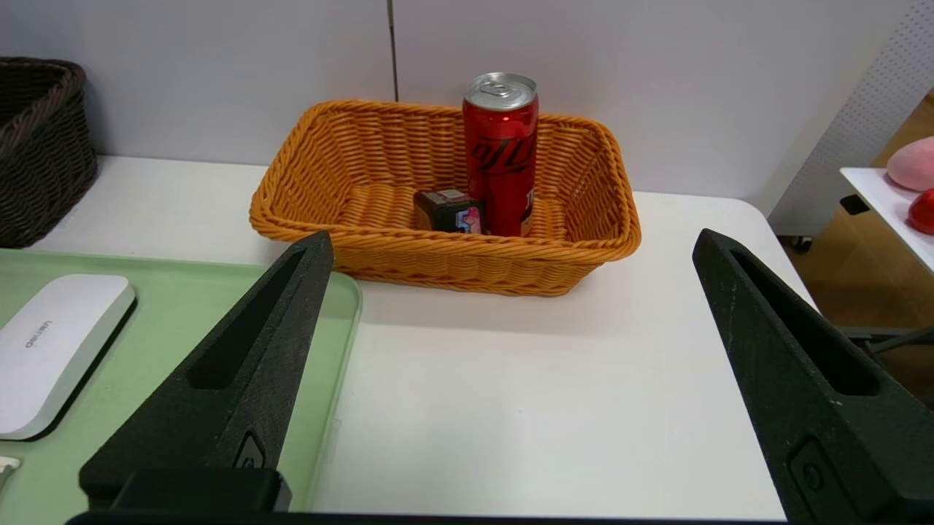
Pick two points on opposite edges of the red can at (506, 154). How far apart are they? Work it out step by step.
Real size ≈ 5.3 cm
Endpoints: (466, 154), (535, 154)
Size in pixels = 535 - 466 = 69 px
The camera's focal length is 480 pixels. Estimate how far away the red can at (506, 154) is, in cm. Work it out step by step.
Depth = focal length · real size / size in pixels = 480 · 5.3 / 69 = 36.9 cm
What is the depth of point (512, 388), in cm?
35.4
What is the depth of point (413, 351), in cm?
37.2
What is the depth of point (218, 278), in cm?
41.1
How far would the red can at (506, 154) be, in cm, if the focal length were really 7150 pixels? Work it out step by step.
Depth = focal length · real size / size in pixels = 7150 · 5.3 / 69 = 549.2 cm
